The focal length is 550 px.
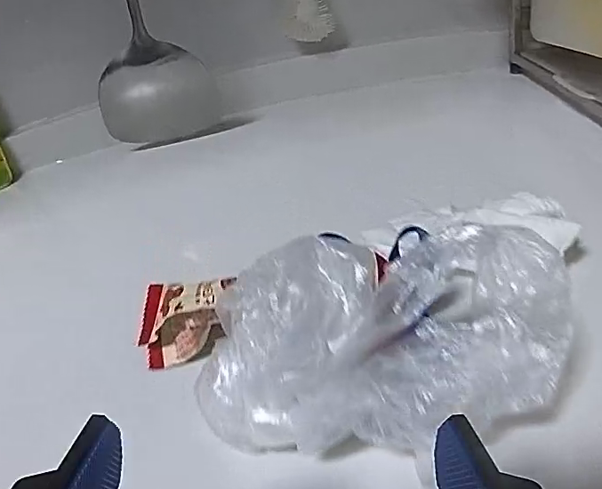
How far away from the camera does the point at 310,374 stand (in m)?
0.18

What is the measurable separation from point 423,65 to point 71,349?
396mm

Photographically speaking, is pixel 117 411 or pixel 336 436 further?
pixel 117 411

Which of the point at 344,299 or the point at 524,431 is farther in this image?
the point at 524,431

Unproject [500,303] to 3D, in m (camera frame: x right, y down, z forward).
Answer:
(0.064, 0.018, 0.168)

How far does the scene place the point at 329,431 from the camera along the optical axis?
178 millimetres

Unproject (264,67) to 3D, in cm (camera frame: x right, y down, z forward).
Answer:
(-3.1, -15.7, 46.7)

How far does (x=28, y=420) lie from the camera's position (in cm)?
22.7

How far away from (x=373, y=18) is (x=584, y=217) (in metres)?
0.27

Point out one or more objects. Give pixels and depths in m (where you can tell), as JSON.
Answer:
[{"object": "crumpled clear plastic bag", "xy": [391, 342]}, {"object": "white paper scrap", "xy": [529, 213], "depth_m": 0.264}]

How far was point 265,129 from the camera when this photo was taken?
0.45m

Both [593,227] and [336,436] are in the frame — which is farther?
[593,227]

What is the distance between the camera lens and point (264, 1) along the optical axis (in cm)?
43.7

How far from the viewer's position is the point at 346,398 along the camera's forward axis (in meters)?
0.17

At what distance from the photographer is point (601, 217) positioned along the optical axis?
0.962ft

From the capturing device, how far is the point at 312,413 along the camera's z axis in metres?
0.17

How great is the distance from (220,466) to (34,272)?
0.676 ft

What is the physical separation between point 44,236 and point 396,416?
0.29 meters
